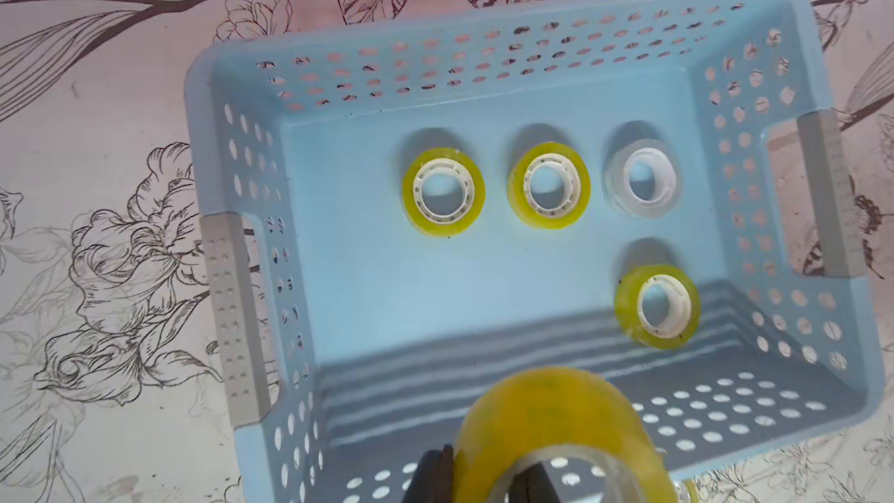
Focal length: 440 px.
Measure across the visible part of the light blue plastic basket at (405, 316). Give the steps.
Actual size ≈ 29.4 cm
Edges: (217, 326), (854, 214)
Size in the image = √((854 − 217)² + (326 − 214)²) = 647 px
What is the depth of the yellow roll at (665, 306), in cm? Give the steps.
Actual size ≈ 5.2 cm
Edges: (615, 306), (700, 306)
Size in the image = 700 − 615 = 85 px
Distance = focal length × actual size ÷ size in the image = 440 × 5.2 ÷ 85 = 26.9 cm
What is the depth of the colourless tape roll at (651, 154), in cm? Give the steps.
Actual size ≈ 4.5 cm
Edges: (626, 146), (661, 215)
Size in the image = √((661 − 626)² + (215 − 146)²) = 77 px
Distance = focal length × actual size ÷ size in the image = 440 × 4.5 ÷ 77 = 25.7 cm
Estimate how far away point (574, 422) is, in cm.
8.7
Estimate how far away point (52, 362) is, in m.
0.238
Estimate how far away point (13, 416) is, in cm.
23.4
